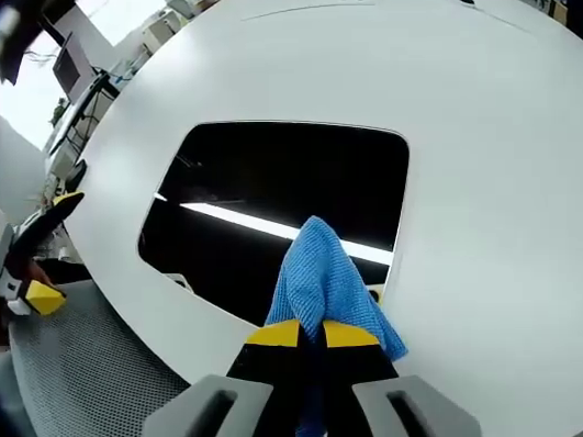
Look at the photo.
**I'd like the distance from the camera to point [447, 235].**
0.12 m

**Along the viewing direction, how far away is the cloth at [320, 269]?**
0.11 m

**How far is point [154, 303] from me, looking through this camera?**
0.18 m

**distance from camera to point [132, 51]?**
2.37 m

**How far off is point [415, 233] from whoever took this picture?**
0.13 m

